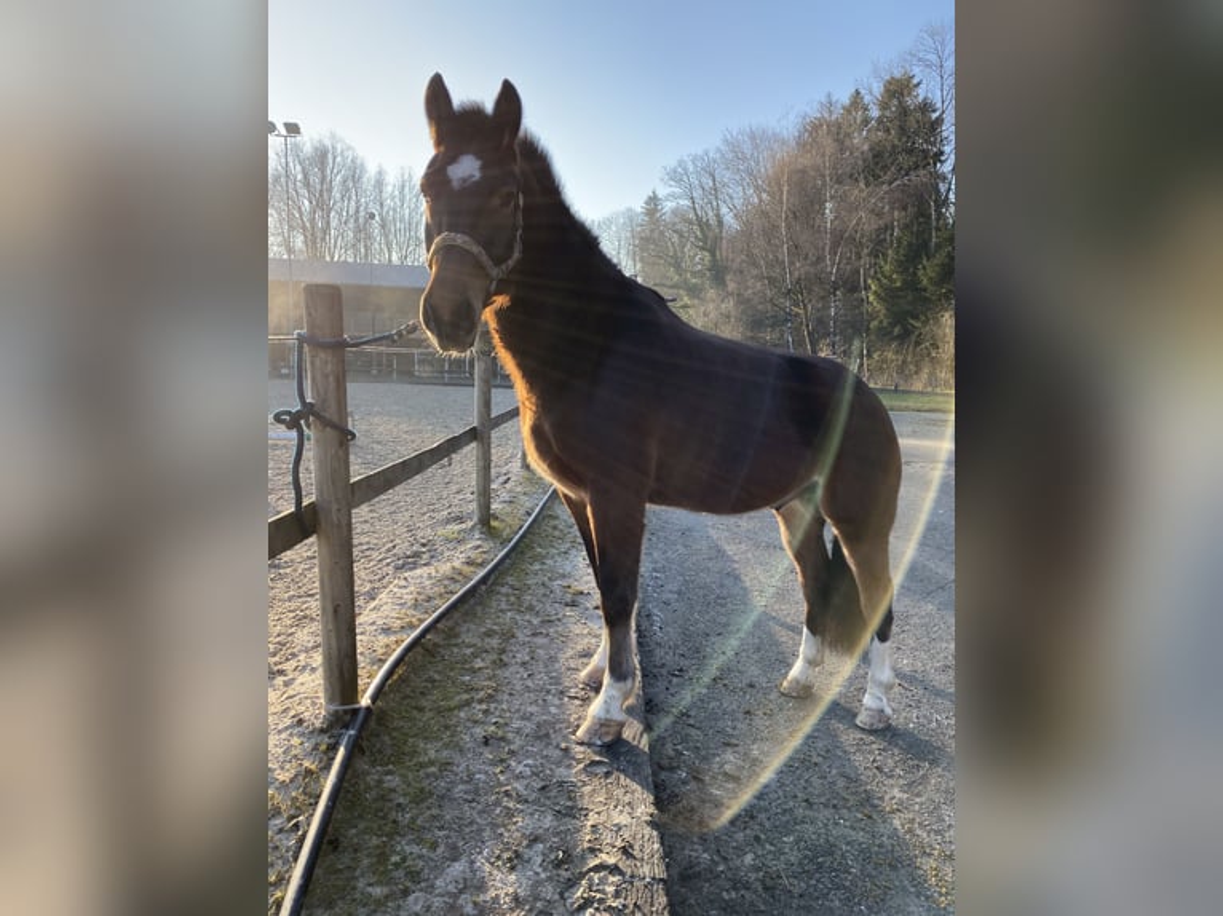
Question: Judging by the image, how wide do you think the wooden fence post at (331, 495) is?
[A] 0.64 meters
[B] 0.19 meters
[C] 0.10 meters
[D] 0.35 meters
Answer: C

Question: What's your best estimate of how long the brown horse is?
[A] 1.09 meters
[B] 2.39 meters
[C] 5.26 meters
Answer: B

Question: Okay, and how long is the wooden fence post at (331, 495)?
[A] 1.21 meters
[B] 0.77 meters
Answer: A

